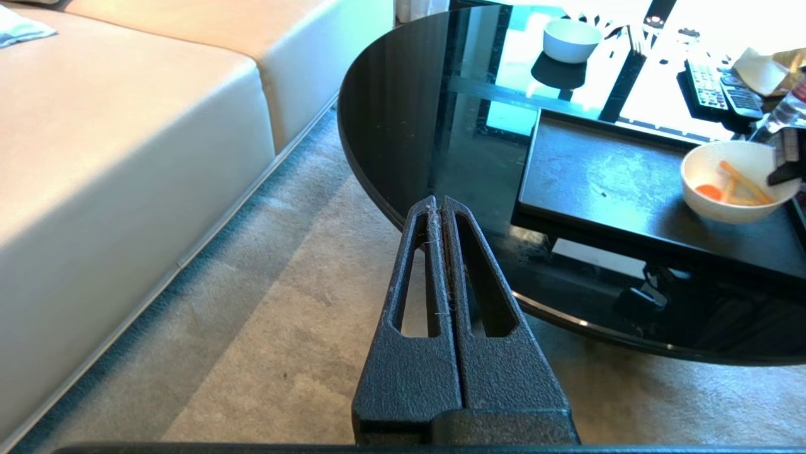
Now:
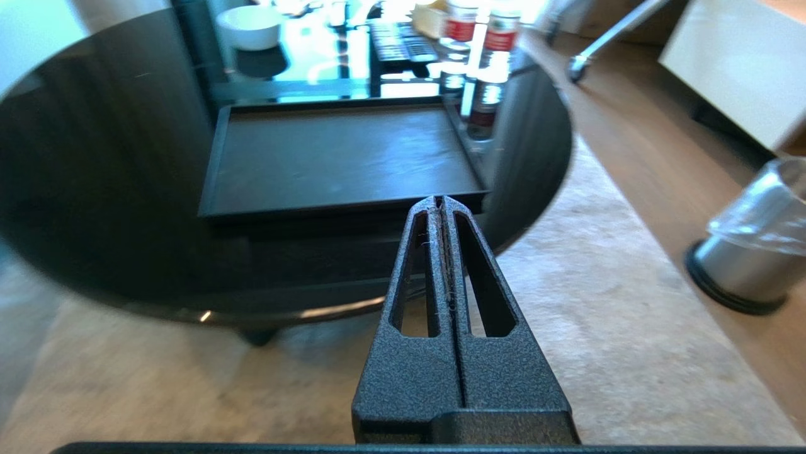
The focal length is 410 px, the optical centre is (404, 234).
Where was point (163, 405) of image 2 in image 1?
out of view
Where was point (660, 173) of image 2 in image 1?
hidden
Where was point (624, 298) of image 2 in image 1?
hidden
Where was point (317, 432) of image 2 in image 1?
out of view
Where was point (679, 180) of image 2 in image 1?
hidden
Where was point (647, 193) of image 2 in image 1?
hidden
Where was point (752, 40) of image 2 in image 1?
out of view
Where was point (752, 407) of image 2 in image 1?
out of view
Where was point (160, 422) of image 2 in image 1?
out of view
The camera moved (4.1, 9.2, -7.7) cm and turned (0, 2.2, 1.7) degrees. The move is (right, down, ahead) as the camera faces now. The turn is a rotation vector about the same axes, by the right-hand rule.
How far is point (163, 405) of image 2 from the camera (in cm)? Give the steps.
Same point in image 1: out of view, so can't triangulate
Estimated depth ~ 75.5 cm
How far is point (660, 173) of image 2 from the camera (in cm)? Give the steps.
Same point in image 1: hidden, so can't triangulate
Estimated depth ~ 131.0 cm
